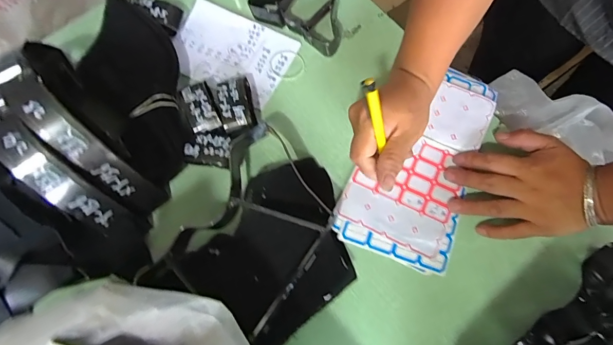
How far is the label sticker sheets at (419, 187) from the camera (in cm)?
41.3
